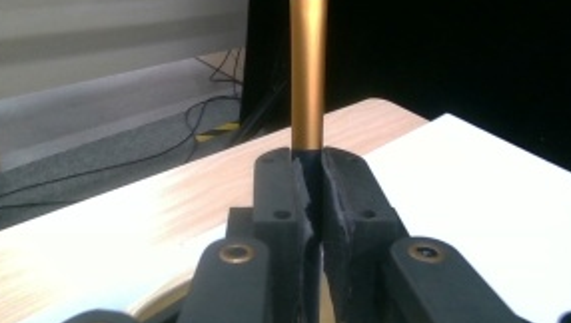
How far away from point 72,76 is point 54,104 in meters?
0.257

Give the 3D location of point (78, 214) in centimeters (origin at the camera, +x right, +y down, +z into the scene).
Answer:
(-16.2, 4.2, 33.0)

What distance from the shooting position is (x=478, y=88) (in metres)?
1.076

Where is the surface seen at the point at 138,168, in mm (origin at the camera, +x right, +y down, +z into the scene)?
(-499, 24, 1445)

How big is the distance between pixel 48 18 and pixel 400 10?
37.96 inches

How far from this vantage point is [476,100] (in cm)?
108.9

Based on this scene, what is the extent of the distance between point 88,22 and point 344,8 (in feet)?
2.501

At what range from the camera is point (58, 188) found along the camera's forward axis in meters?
1.291

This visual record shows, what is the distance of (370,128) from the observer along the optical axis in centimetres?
52.5

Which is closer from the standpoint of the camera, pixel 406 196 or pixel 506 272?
pixel 506 272

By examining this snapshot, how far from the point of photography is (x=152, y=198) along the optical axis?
0.360 m

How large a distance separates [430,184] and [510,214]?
71mm

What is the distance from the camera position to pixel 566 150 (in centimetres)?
97.6

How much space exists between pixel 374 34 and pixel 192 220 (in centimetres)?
103.0

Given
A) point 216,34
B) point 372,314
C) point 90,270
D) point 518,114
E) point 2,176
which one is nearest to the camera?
point 372,314

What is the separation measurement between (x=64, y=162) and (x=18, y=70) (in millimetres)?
345

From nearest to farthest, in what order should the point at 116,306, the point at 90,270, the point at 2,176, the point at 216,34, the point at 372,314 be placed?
the point at 372,314, the point at 116,306, the point at 90,270, the point at 2,176, the point at 216,34

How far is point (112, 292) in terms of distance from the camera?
0.254 metres

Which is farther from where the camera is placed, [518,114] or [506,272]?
[518,114]

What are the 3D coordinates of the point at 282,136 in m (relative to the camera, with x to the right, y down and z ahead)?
(-0.004, -0.028, 0.484)

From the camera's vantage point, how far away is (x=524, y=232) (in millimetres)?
374

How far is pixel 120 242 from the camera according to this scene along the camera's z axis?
1.022ft

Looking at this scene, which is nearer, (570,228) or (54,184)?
(570,228)
